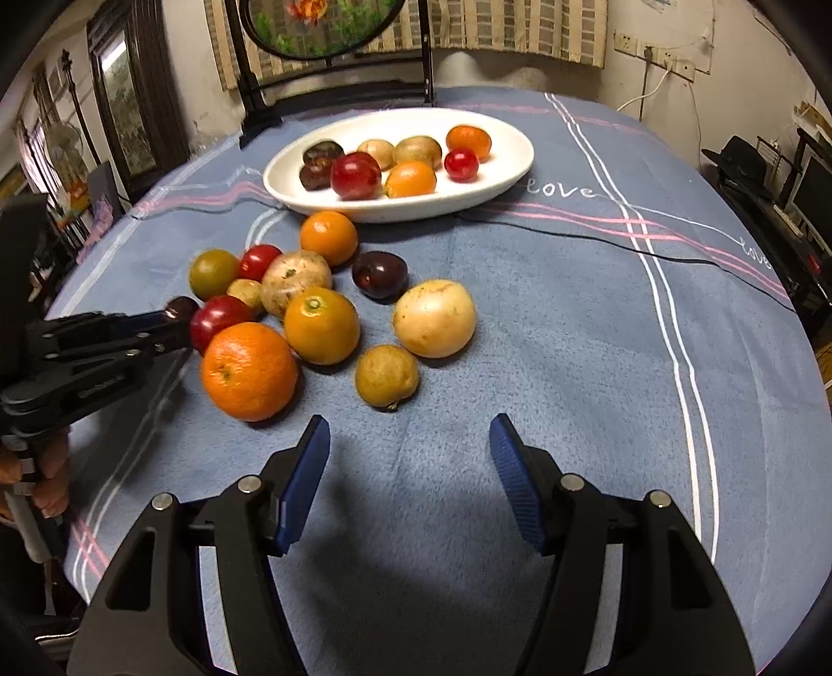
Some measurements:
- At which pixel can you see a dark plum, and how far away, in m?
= (182, 307), 0.172 metres
